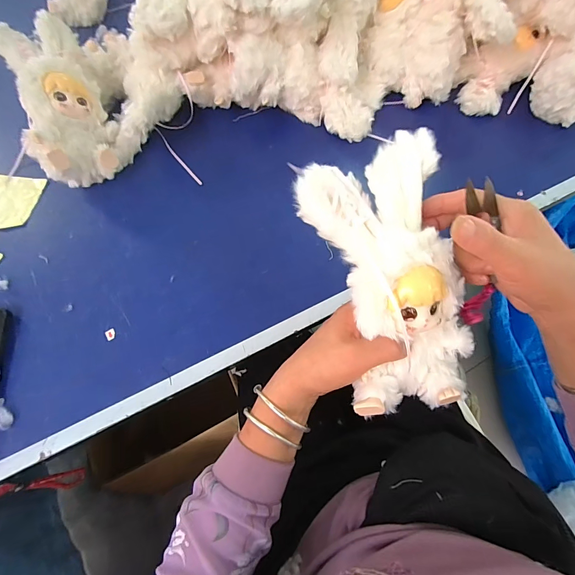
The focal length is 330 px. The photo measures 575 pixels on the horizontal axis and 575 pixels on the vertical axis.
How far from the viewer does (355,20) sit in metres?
0.463

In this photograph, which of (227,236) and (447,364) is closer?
(447,364)

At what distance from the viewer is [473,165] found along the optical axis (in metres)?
0.481

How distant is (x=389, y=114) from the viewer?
511 millimetres

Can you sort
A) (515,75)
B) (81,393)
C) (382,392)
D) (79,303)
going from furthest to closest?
1. (515,75)
2. (79,303)
3. (81,393)
4. (382,392)

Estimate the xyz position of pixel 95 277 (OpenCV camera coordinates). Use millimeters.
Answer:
(-247, -12, 444)

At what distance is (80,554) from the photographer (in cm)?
46.2

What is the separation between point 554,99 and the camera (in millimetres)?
443

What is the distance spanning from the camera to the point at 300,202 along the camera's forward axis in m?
0.282

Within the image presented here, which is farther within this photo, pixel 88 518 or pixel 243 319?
pixel 88 518

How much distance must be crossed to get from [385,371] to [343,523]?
0.195 m

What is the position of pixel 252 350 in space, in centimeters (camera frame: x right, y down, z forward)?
(-4.0, 7.4, 38.8)

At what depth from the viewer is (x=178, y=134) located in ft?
1.748

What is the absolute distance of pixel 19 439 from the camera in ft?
1.219

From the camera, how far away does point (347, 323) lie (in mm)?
296

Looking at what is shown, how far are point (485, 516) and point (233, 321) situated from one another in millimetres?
315

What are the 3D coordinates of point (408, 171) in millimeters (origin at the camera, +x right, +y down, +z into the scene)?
(101, -96, 276)

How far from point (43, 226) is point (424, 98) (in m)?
0.586

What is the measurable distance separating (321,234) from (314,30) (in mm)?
353

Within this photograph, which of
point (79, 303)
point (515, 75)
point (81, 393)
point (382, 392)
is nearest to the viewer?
point (382, 392)

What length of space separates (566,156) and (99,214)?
66.8 cm

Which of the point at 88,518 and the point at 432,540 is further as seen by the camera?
the point at 88,518

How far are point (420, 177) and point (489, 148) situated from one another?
306 millimetres
